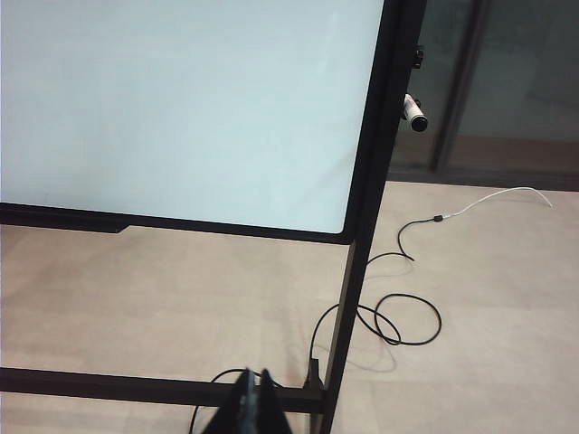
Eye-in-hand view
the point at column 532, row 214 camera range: 198.6 cm
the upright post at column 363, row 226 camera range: 50.3 cm
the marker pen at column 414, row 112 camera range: 40.0 cm
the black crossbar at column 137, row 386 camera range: 70.2 cm
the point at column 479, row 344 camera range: 127.1 cm
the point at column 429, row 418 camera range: 105.1 cm
